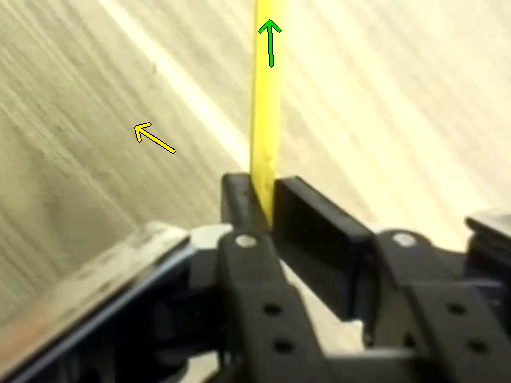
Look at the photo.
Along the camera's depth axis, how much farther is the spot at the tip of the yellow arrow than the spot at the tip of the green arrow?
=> 148 mm
